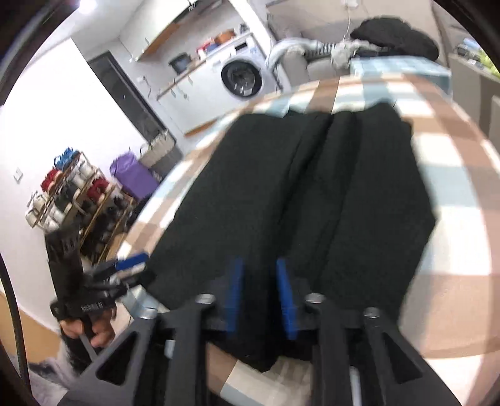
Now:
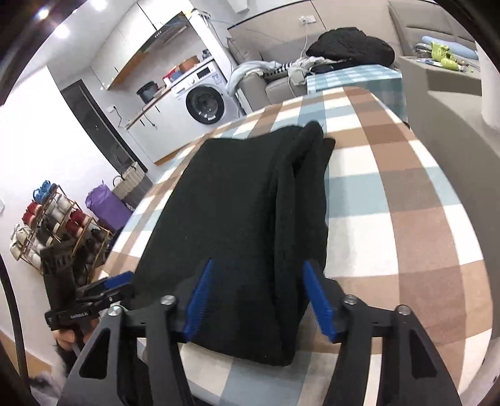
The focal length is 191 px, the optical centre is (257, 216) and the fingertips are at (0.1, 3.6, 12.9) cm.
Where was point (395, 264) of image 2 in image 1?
[488, 264]
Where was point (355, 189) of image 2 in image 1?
[444, 178]
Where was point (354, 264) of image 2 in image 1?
[446, 260]
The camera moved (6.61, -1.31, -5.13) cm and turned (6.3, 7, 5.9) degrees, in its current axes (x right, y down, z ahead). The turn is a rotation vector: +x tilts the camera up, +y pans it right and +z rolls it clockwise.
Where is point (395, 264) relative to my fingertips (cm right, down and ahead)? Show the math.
Match in image 1: (488, 264)
Lens distortion: too large to triangulate
Depth ≈ 13.4 cm
Right of the camera ≈ 12.3 cm
Down from the camera ≈ 4.3 cm
Offset = (right, down, depth) - fingertips = (12.3, 4.3, 13.4) - (0.1, 3.6, 12.9) = (12.2, 0.7, 0.5) cm
Would the fingertips close on that exact spot? no
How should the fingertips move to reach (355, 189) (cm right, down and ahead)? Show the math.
Match in image 1: (444, 178)
Lens distortion: too large to triangulate
Depth ≈ 20.6 cm
Right of the camera ≈ 11.7 cm
Down from the camera ≈ -3.2 cm
Offset = (right, down, depth) - fingertips = (11.7, -3.2, 20.6) - (0.1, 3.6, 12.9) = (11.6, -6.8, 7.7) cm
Would the fingertips close on that exact spot? no
